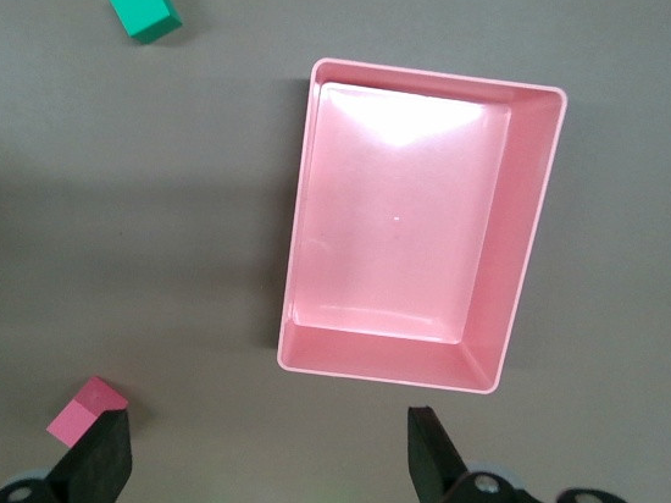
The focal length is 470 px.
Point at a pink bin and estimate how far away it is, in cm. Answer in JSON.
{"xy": [426, 164], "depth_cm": 55.0}
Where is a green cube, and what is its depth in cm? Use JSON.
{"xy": [142, 3], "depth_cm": 47.1}
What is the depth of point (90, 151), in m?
0.559
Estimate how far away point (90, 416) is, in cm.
57.7
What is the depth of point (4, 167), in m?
0.567
